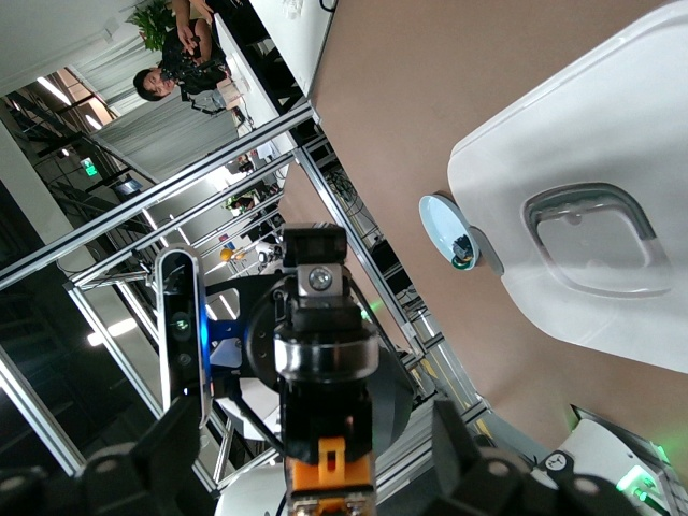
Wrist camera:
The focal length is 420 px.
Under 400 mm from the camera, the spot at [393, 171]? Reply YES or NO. NO.
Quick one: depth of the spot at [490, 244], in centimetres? 44.8 cm from the camera.
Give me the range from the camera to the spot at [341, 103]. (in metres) It's 1.049 m away.
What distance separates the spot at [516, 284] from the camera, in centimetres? Estimated at 44.6 cm.
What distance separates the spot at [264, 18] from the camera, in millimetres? 1184 mm from the camera.
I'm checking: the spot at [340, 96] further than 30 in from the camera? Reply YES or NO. YES.
